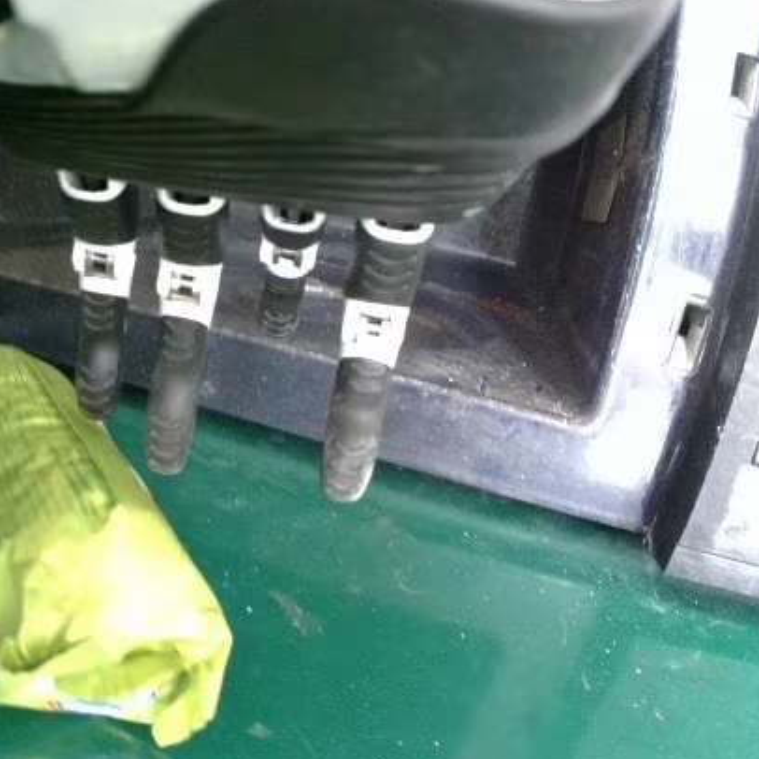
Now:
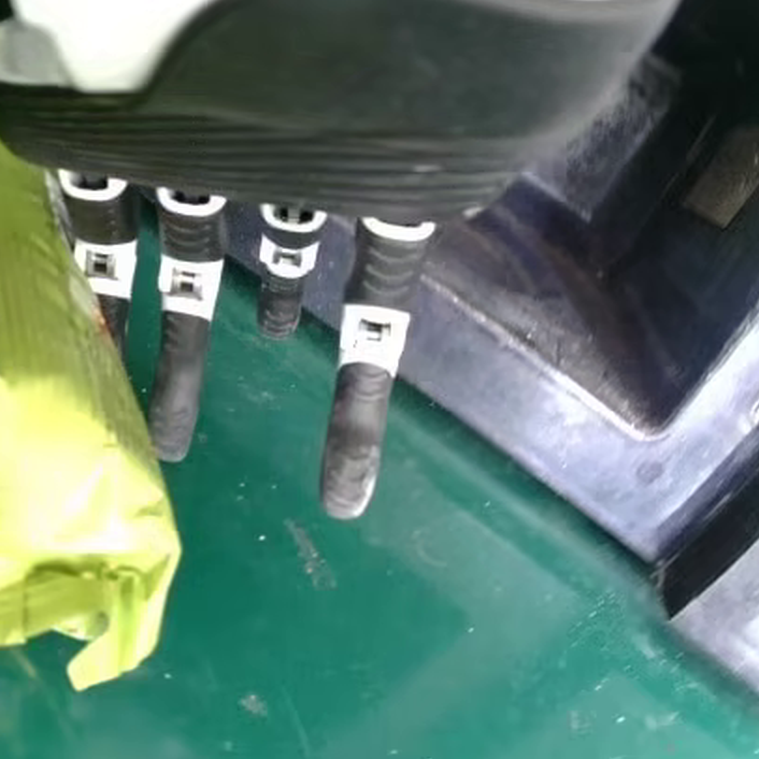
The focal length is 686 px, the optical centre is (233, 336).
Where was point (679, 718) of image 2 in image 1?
[705, 654]
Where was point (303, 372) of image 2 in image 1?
[272, 476]
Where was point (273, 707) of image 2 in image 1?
[281, 729]
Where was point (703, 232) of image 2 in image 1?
[596, 234]
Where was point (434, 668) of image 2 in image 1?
[431, 672]
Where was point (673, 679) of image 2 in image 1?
[693, 623]
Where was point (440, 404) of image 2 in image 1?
[396, 466]
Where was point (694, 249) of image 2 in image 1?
[593, 252]
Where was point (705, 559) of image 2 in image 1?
[677, 507]
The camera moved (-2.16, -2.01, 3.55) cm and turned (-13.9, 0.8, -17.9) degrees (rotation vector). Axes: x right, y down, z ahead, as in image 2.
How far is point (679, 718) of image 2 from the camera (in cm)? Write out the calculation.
In image 1: (705, 654)
Lens distortion: too large to triangulate
Depth ≈ 16.3 cm
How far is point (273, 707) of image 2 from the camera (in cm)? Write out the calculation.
In image 1: (281, 729)
Lens distortion: too large to triangulate
Depth ≈ 12.2 cm
